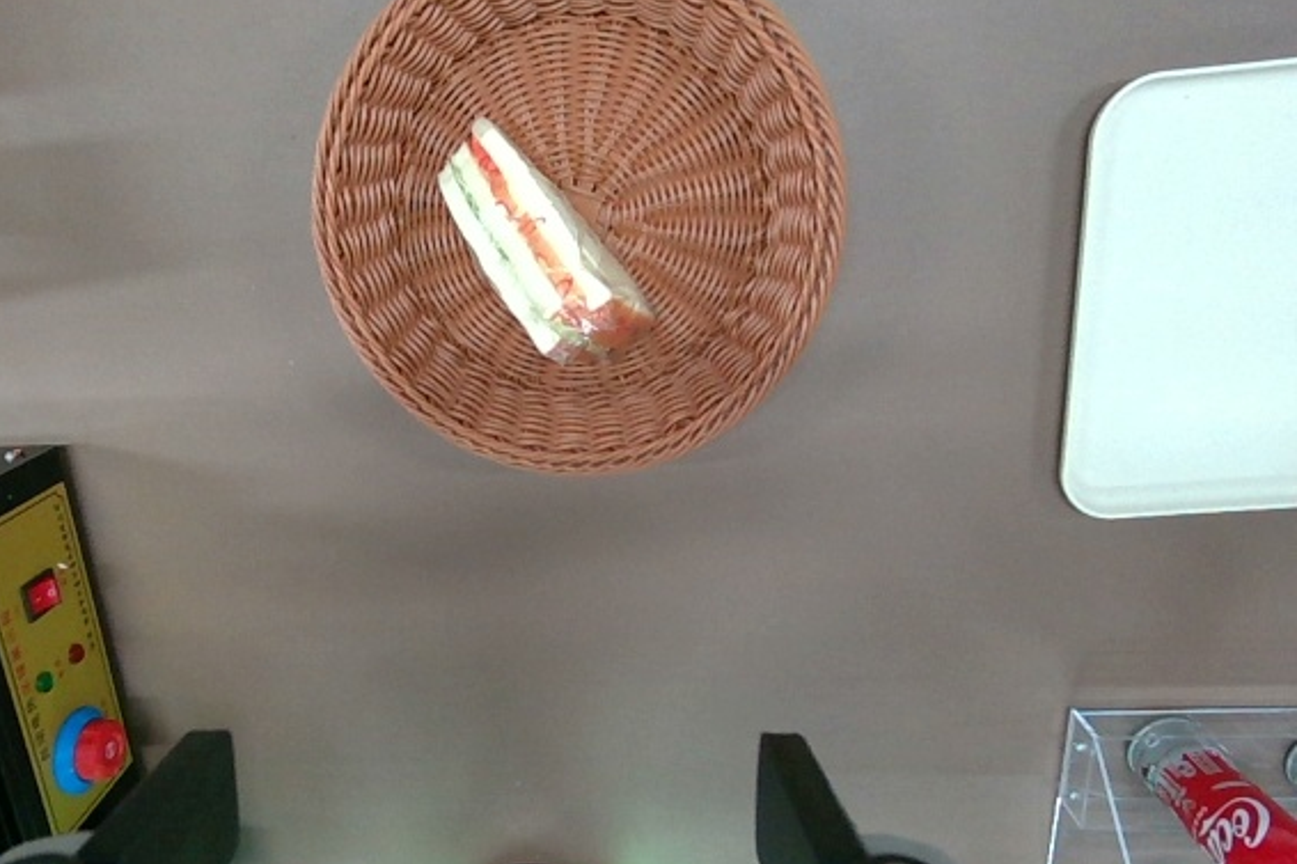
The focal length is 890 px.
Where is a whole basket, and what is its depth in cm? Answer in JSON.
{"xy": [402, 312], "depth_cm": 54.0}
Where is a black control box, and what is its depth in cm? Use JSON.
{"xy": [26, 645], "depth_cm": 57.2}
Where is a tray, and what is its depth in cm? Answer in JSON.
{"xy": [1183, 287], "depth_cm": 52.7}
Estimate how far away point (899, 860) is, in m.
0.107
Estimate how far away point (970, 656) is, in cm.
62.0
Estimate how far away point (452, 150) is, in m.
0.520
